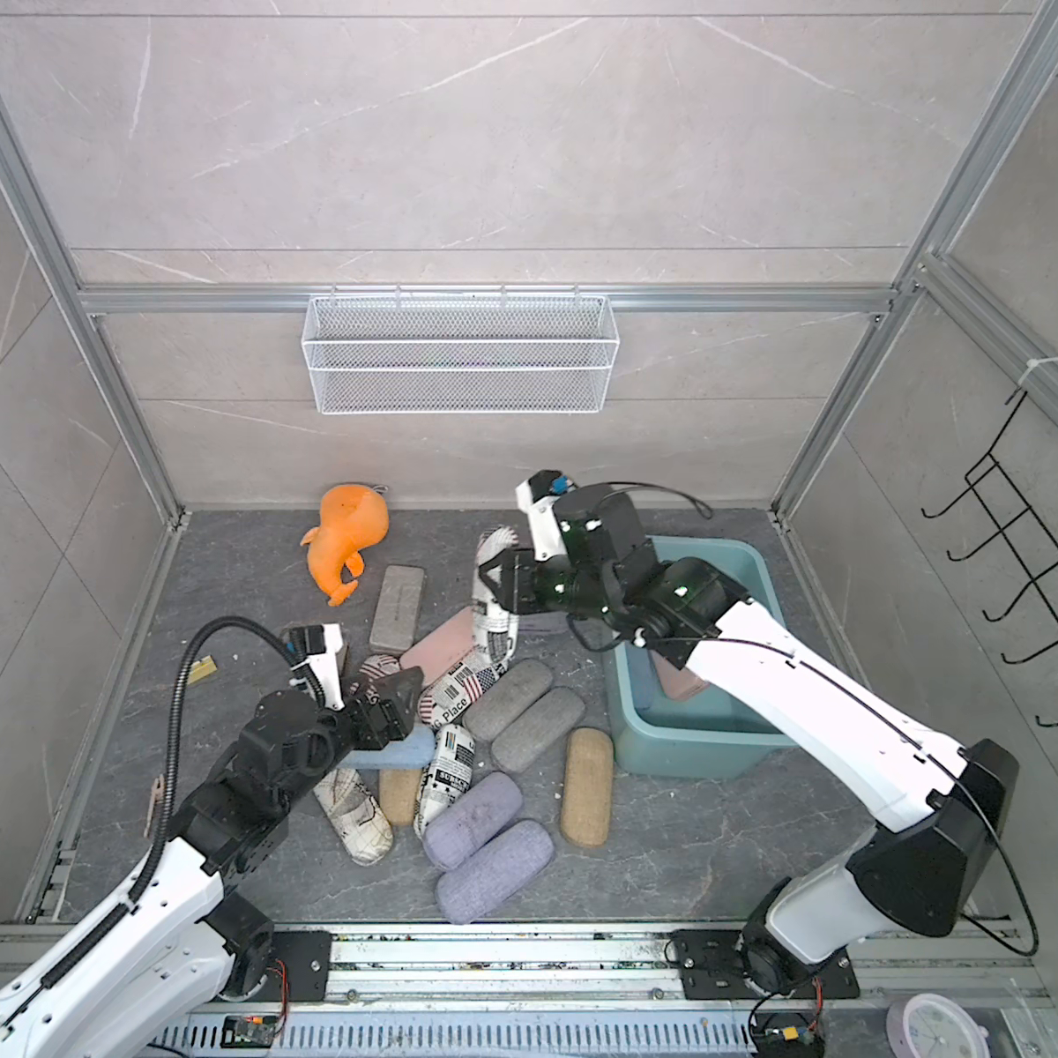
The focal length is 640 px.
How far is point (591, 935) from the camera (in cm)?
78.7
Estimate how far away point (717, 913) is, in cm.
79.5
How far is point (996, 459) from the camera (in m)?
0.780
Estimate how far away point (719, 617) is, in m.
0.506
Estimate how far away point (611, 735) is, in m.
0.913
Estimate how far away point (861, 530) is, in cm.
106.2
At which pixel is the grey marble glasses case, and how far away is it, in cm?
(405, 584), 108.2 cm
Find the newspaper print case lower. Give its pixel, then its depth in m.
(451, 772), 0.860 m
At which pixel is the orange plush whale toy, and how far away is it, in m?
(353, 518), 1.114 m
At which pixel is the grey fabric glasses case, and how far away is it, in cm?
(547, 721), 91.6 cm
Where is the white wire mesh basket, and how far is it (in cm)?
(363, 361), 90.1 cm
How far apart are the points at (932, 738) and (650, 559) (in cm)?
23.4
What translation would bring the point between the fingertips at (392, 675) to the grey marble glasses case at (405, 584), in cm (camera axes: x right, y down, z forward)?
-0.8, -9.7, 31.7
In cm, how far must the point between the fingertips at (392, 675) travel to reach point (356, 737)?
10.8
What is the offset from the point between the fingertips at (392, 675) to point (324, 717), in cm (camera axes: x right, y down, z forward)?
-6.1, 2.5, -10.2
